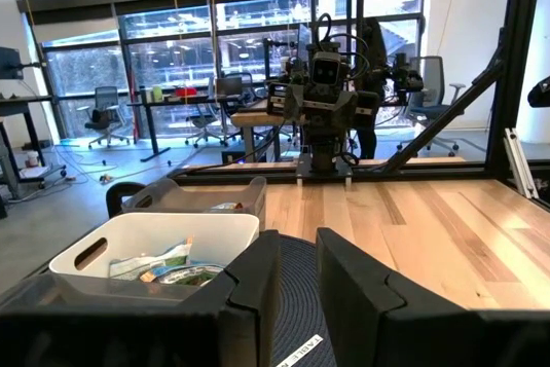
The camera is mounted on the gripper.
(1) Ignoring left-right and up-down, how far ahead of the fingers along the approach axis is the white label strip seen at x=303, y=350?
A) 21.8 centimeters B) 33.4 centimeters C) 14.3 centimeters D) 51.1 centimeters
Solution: C) 14.3 centimeters
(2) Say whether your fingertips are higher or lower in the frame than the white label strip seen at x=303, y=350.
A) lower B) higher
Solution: B) higher
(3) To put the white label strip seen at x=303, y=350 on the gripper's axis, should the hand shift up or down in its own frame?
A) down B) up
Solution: A) down
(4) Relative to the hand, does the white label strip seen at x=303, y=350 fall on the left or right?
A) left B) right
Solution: B) right
